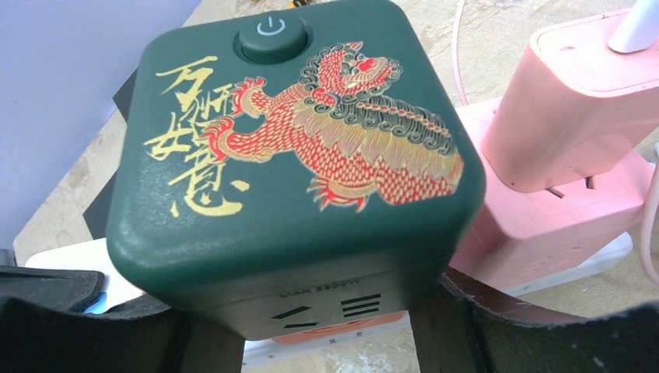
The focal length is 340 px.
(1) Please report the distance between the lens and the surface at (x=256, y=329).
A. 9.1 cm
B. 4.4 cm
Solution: A.
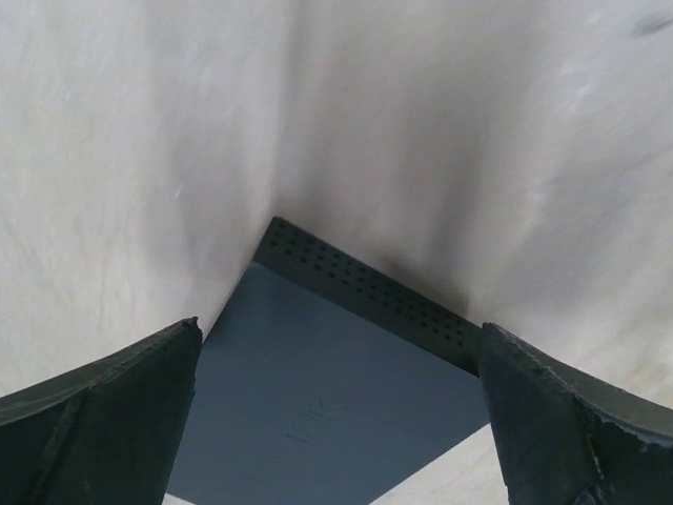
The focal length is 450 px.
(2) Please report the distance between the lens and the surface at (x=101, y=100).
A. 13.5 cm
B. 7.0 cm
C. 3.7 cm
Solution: A.
